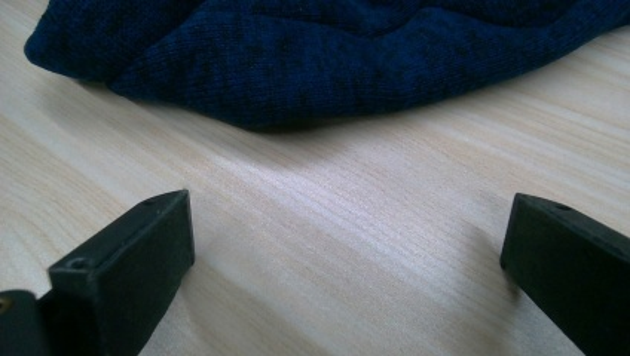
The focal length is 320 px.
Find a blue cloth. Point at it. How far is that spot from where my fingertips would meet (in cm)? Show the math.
Where the fingertips would meet: pixel (340, 196), depth ~ 11.2 cm
Blue cloth: pixel (260, 63), depth ~ 11.1 cm
Forward = object depth - fingertip depth = 11.1 - 11.2 = -0.1 cm
Right of the fingertips ~ -2.7 cm
Down from the fingertips ~ -4.6 cm
Distance = sqrt(forward**2 + right**2 + down**2) = sqrt((-0.1)**2 + (-2.7)**2 + (-4.6)**2) = 5.3 cm
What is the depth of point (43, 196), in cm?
11.0
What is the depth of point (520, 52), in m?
0.120
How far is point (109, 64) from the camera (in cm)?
11.5
